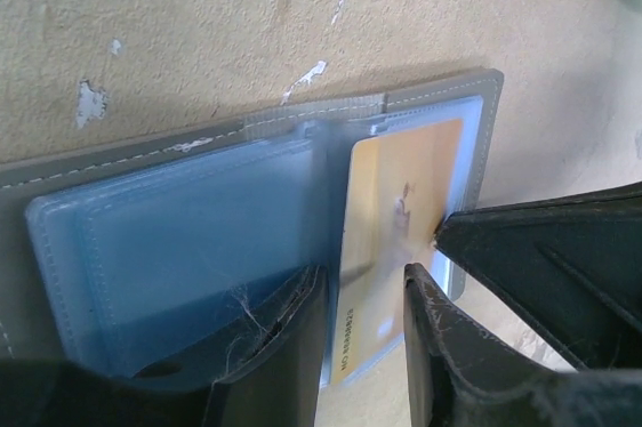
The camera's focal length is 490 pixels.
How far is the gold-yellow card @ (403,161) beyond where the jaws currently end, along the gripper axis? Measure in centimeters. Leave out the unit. 2.6
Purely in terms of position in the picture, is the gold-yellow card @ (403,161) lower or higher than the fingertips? higher
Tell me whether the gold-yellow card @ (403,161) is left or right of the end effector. right
